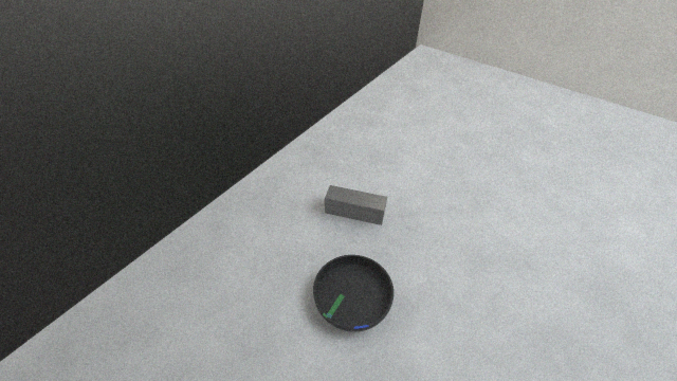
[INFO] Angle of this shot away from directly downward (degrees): 44
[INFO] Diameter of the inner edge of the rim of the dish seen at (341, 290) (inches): 3.5
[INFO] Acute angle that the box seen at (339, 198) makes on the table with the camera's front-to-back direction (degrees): 76
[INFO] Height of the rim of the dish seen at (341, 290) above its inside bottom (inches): 0.6
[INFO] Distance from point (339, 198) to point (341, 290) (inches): 5.0
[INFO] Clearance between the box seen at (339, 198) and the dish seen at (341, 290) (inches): 2.7
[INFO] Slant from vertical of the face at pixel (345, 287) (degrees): 90
